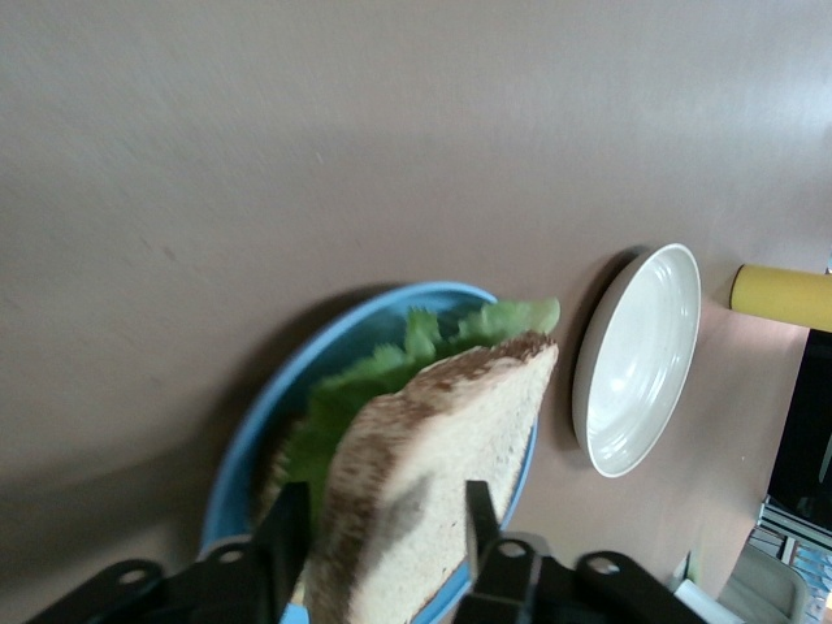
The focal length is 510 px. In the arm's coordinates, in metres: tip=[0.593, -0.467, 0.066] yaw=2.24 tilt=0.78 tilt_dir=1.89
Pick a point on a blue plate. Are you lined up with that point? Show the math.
Blue plate: pixel (373, 324)
Where the gripper would land if lowered straight down: (388, 508)
Error right in the image ≈ 0.043 m, ignoring height (the point only appears left of the landing spot because of the viewpoint)
Error up in the image ≈ 0.039 m
Image right, in the arm's axes = (cos(yaw), sin(yaw)) = (cos(2.24), sin(2.24)) = (-0.620, 0.784)
Image up, in the arm's axes = (-sin(yaw), cos(yaw)) = (-0.784, -0.620)
Move = error right · image right + error up · image up = 0.043 · (-0.620, 0.784) + 0.039 · (-0.784, -0.620) = (-0.057, 0.010) m
New position = tip + move = (0.593, -0.467) + (-0.057, 0.010) = (0.536, -0.457) m
Length of the move = √((-0.057)² + 0.010²) = 0.058 m
Lined up (within 0.02 m)? 0.058 ≥ 0.02, so no
